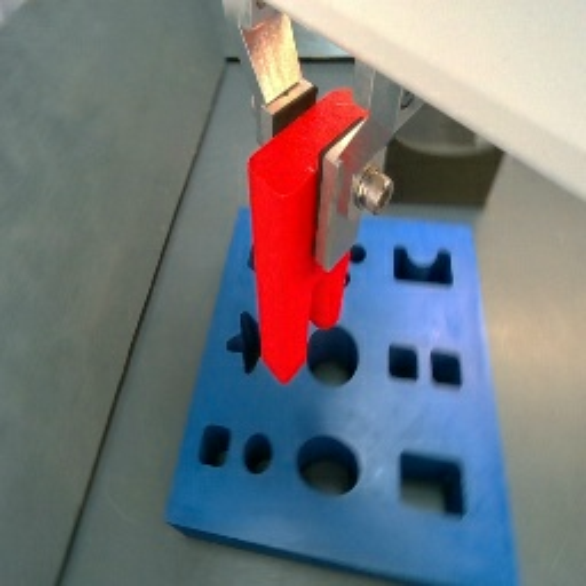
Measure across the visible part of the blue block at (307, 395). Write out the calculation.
True size ≈ 22.7 cm
Edge pixels: (196, 391), (493, 403)
Size in pixels = √((493 − 196)² + (403 − 391)²) = 297 px
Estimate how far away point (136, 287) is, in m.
0.38
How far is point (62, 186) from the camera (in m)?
0.34
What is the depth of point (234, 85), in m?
0.56
